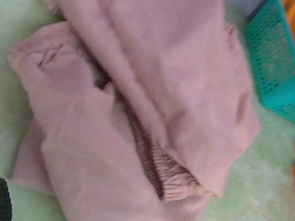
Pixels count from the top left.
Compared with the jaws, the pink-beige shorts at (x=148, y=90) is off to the left.
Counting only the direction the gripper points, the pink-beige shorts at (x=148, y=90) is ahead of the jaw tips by 7 inches.
